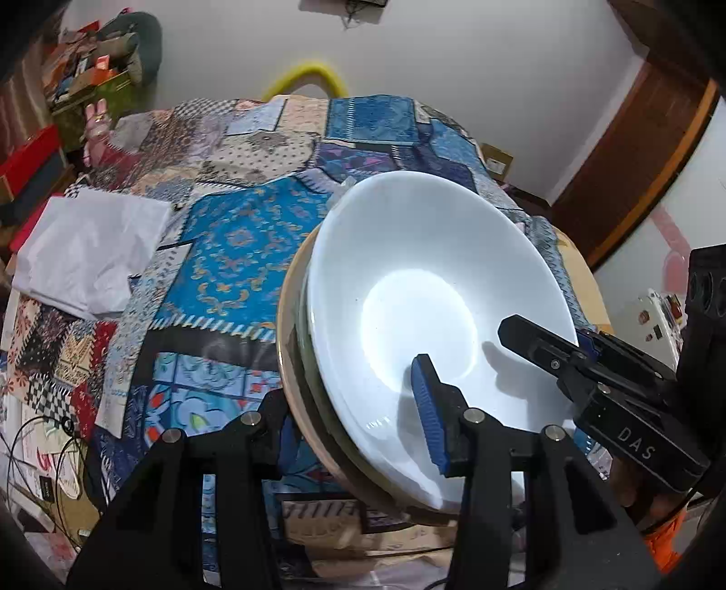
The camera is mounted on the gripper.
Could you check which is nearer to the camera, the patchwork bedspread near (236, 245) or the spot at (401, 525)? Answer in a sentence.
Comparing the patchwork bedspread near (236, 245) with the spot at (401, 525), the nearer to the camera is the spot at (401, 525).
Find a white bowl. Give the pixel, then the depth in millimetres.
(431, 294), 149 mm
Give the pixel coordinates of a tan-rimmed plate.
(291, 362)
